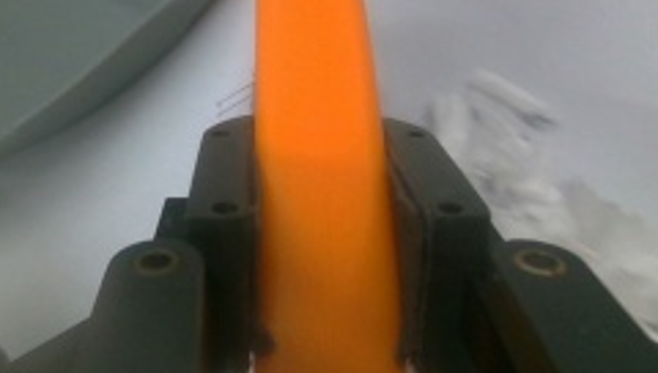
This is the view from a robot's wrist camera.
(1) The surface at (157, 187) is it farther from camera than the surface at (338, 346)? Reply YES or NO.
Solution: YES
(2) How far into the scene is the surface at (530, 253), counting from the camera? Tell me briefly.
Solution: I'd estimate 7.5 centimetres.
(3) Which one is farther, camera-wise: the surface at (300, 196) or the surface at (1, 289)? Tell me briefly.
Solution: I'd go with the surface at (1, 289).
(4) Is the surface at (453, 371) more than 6 centimetres from where the picture was taken? Reply YES or NO.
Solution: YES
(5) depth from camera for the surface at (15, 371)
Tell me briefly.
Solution: 6.0 centimetres, roughly.
(6) From the surface at (15, 371), how far is the surface at (1, 289)? Tell me briefly.
Solution: Straight line: 15.0 centimetres.
